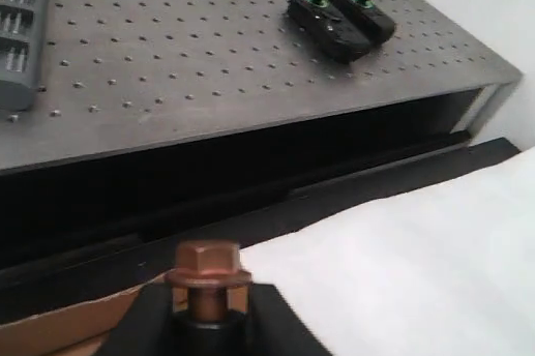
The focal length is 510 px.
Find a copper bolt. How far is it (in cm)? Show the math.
Pixel: (207, 268)
Edge pixels: (188, 241), (227, 299)
Apparent span = sqrt((227 - 188)^2 + (299 - 241)^2) = 70 px
True span: about 1.5 cm
Distance from the camera = focal length * true span / apparent span = 510 * 1.5 / 70 = 10.9 cm
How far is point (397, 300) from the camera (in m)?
0.36
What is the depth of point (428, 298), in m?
0.37
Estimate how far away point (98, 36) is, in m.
0.37
